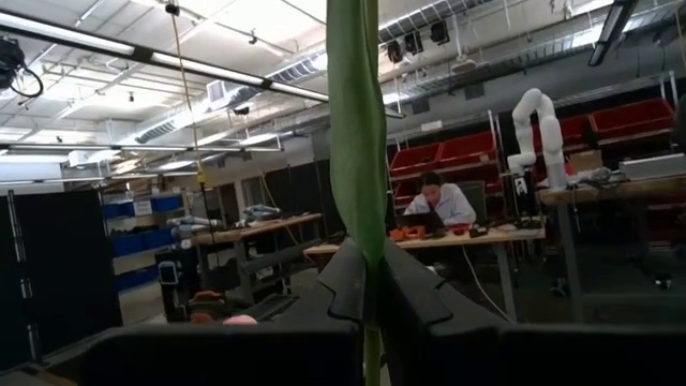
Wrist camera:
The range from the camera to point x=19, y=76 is 145 in.
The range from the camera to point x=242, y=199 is 204 in.
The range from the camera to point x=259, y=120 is 207 in.
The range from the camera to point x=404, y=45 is 166 in.
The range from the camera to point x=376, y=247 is 4 in.
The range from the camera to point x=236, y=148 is 220 in.
